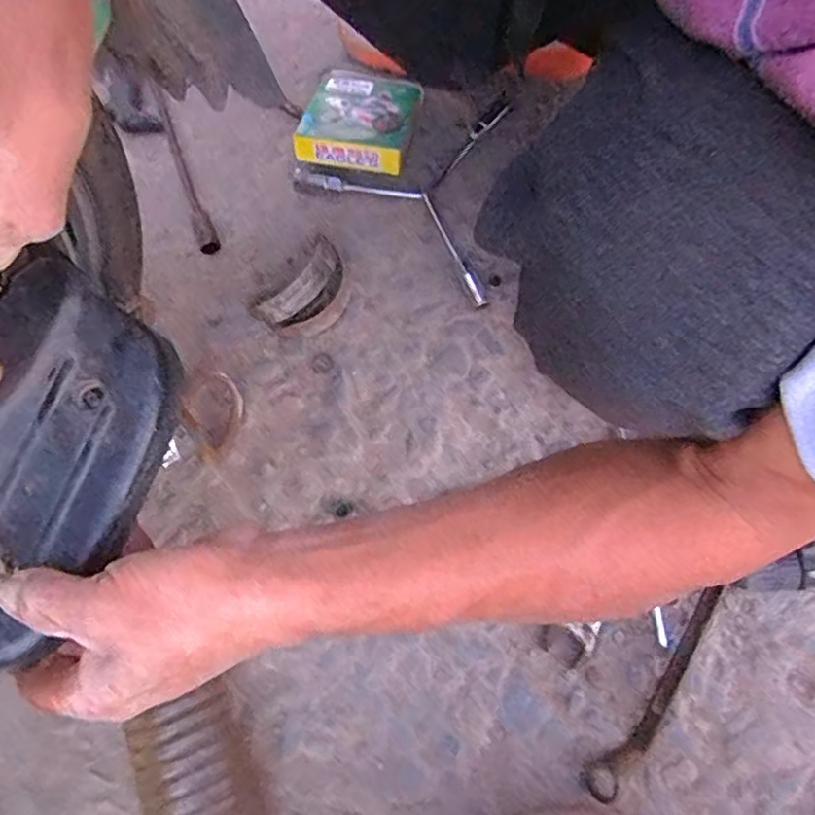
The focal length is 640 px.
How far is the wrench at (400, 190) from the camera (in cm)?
64.3
